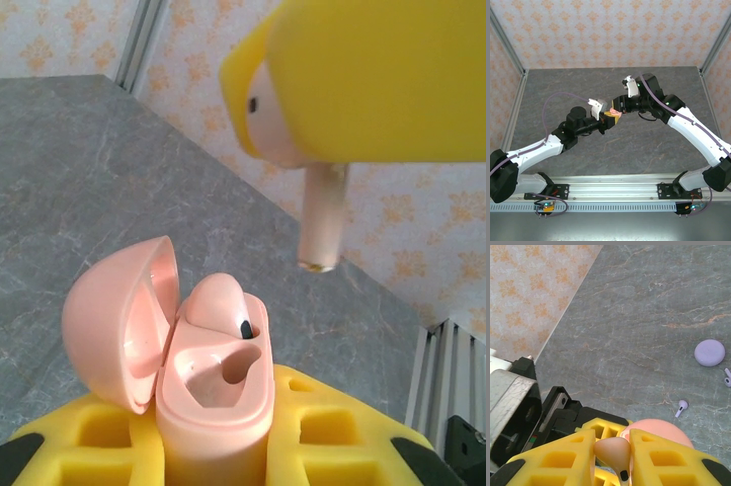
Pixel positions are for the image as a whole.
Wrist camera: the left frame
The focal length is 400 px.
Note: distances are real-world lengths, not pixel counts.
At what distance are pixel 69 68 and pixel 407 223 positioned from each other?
62.2cm

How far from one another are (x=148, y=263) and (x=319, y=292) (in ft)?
1.645

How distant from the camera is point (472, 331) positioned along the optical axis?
26.32 inches

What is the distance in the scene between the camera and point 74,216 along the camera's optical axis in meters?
0.429

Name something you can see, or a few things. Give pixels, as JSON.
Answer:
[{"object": "open pink case", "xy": [213, 406]}]

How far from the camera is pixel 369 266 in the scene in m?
0.707

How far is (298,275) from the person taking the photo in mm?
559

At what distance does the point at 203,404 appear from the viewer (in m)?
0.071

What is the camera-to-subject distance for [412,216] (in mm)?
648

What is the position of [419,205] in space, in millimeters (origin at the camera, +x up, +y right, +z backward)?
(58, 272, -637)

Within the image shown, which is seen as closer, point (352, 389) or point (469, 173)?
point (352, 389)

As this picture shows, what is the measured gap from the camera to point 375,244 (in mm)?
689

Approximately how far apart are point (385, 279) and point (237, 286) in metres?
0.663

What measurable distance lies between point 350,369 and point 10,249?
0.387m

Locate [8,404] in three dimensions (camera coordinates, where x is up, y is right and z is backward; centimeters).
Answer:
(-11.4, -16.5, -26.5)

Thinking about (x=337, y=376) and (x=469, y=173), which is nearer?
(x=337, y=376)

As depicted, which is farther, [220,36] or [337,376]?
[220,36]

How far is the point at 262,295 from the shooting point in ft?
1.606
